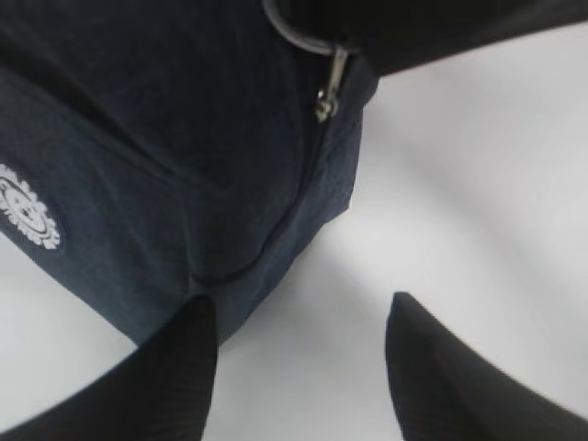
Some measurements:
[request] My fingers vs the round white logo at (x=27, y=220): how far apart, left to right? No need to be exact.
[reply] 0.09 meters left
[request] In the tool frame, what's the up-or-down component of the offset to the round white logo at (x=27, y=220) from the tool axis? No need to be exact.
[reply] 0.02 meters up
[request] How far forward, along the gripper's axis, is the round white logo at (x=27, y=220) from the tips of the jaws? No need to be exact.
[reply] 0.04 meters
